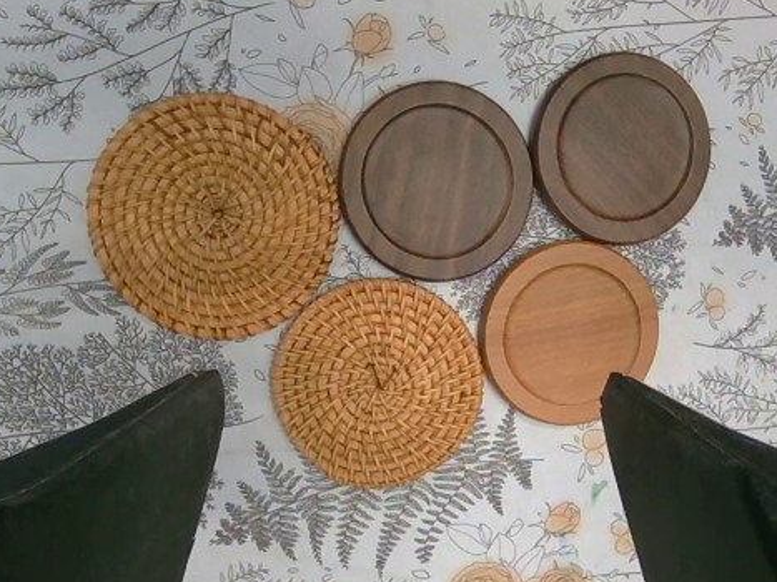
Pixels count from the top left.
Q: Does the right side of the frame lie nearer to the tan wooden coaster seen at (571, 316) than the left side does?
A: yes
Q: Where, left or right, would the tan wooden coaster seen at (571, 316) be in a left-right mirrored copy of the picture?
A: left
